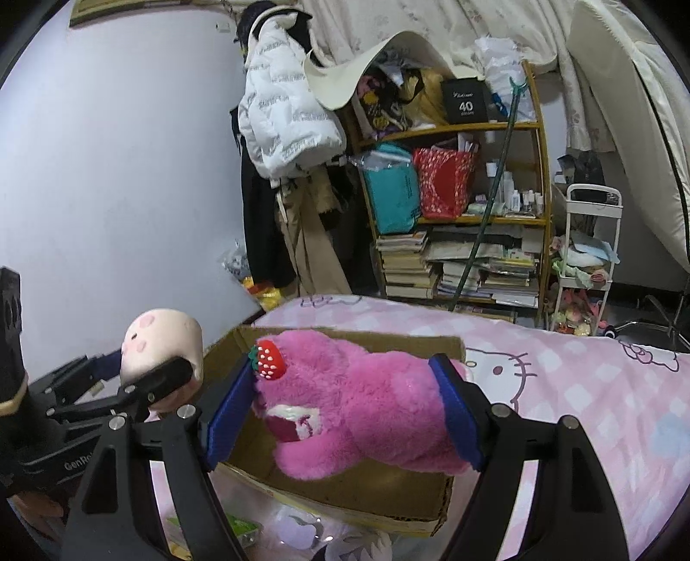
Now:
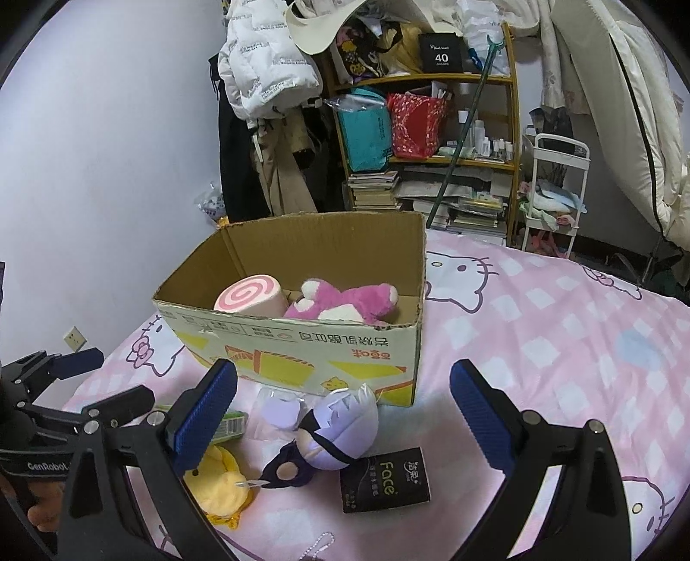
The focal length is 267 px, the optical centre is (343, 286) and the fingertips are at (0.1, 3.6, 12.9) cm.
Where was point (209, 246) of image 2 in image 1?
[219, 351]
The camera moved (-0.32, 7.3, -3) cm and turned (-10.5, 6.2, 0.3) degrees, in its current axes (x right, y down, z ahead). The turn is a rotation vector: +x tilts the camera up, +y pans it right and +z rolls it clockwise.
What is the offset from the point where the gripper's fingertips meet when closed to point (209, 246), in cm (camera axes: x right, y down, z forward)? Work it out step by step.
Match in image 1: (219, 351)
Lens distortion: too large to triangulate
Depth by eye ≈ 28.9 cm
Right of the camera ≈ -16.1 cm
Down from the camera ≈ -4.9 cm
From the fingertips = (right, down, depth) − fingertips = (-16.1, -4.9, 28.9) − (0.1, 3.6, 12.9) = (-16.2, -8.5, 16.0) cm
Between the fingers? no
